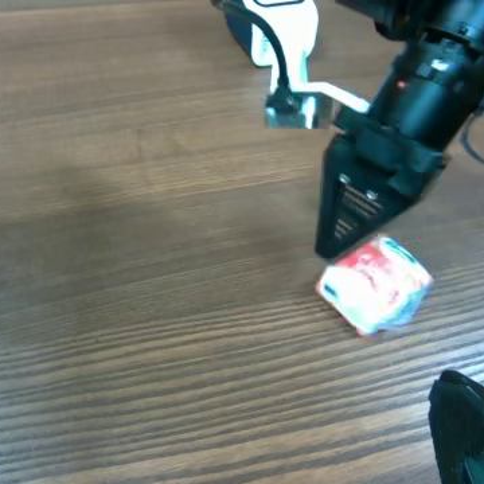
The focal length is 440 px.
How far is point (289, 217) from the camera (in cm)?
39.1
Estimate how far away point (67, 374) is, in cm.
29.3
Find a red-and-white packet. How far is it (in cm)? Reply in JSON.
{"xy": [377, 285], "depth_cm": 31.2}
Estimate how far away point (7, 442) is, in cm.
26.5
